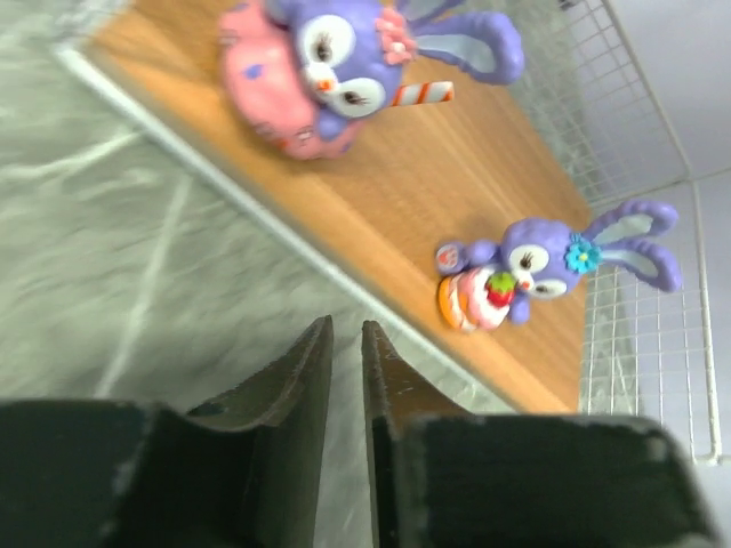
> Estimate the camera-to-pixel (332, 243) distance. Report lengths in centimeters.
16.5
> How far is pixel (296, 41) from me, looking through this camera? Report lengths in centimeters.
12.2
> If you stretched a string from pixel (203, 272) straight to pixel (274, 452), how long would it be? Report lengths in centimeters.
9.5
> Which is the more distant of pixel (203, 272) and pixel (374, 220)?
pixel (374, 220)
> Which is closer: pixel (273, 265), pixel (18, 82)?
pixel (18, 82)
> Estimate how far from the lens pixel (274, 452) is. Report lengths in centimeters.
6.0
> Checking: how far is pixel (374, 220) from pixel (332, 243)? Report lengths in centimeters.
2.5
